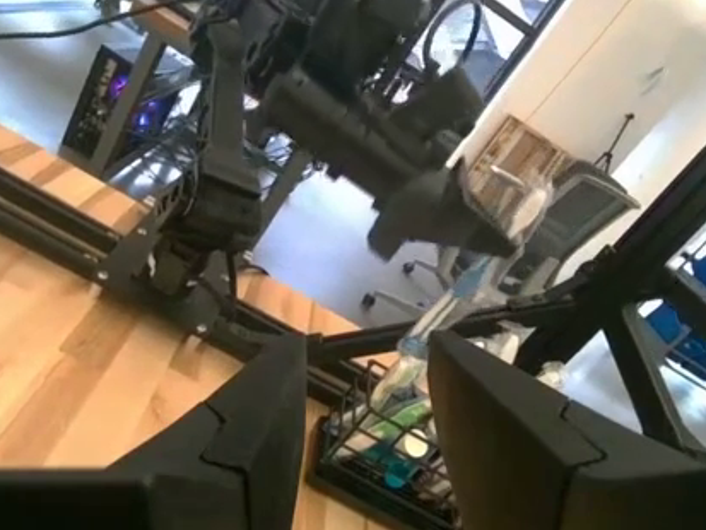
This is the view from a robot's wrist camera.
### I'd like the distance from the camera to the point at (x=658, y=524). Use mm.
About 47 mm.

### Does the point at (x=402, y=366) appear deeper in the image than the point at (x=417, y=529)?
No.

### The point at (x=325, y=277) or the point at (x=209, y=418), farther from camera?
The point at (x=325, y=277).

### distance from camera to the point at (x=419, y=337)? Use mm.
About 450 mm.

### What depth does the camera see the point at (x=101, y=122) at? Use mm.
About 2229 mm.

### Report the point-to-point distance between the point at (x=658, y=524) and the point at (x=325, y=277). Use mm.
About 2631 mm.

